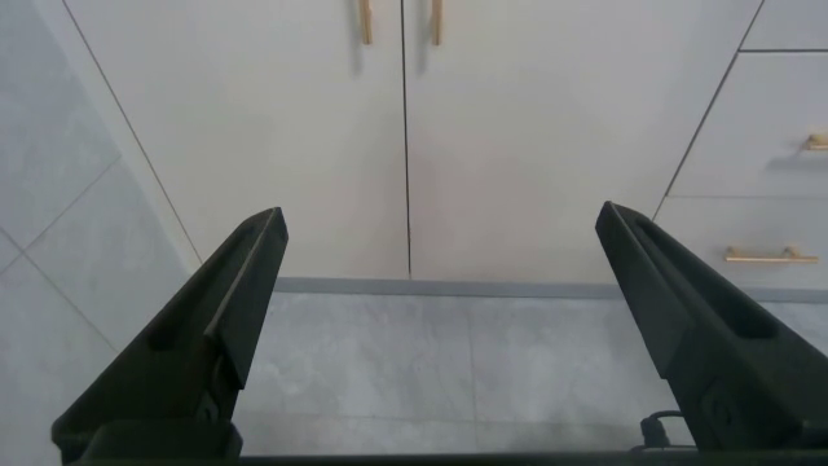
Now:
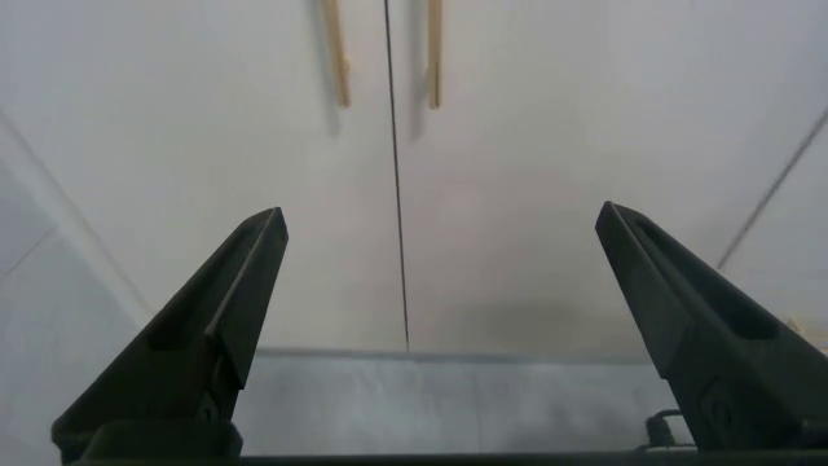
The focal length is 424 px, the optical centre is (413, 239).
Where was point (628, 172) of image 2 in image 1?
[583, 105]
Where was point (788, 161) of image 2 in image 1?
[705, 96]
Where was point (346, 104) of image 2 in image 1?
[367, 42]
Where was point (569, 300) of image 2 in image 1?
[544, 225]
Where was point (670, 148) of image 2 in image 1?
[614, 84]
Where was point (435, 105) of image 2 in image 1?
[437, 42]
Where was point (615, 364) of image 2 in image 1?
[589, 298]
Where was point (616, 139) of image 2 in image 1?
[572, 75]
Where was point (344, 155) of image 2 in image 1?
[366, 88]
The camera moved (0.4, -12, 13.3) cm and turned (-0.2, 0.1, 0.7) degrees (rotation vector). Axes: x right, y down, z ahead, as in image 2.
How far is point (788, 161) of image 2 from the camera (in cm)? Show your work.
Match in image 1: (705, 96)
Lens distortion: small
Without the rotation = (705, 96) rotated by (0.2, -0.1, -0.7) degrees = (702, 91)
Shift in x = 702 - 788 = -86 px
Pixels from centre = 702 - 413 = 289 px
Depth = (focal length * move right - pixels from centre * move ahead) / shift = (424 * 0.4 - 289 * 13.3) / (-86) = (169.6 - 3843.7) / (-86) = -3674.1 / (-86) = 42.7 cm
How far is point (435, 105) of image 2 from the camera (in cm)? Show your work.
Match in image 1: (437, 42)
Lens distortion: small
Without the rotation = (437, 42) rotated by (0.2, -0.1, -0.7) degrees = (434, 40)
Shift in y = 40 - 105 = -65 px
Pixels from centre = 40 - 239 = -199 px
Depth = (focal length * move down - pixels from centre * move ahead) / shift = (424 * (-12) - (-199) * 13.3) / (-65) = (-5088 - (-2646.7)) / (-65) = -2441.3 / (-65) = 37.6 cm
